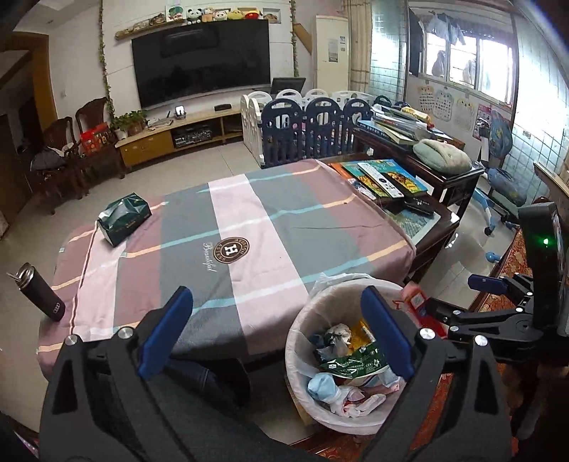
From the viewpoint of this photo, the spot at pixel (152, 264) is 446 mm away.
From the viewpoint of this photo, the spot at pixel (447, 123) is 2402 mm away.
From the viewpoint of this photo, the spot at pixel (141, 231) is 535 mm away.
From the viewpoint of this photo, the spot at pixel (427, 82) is 2363 mm away.
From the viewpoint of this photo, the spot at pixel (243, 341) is 334 mm away.
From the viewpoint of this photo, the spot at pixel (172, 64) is 1781 mm away.
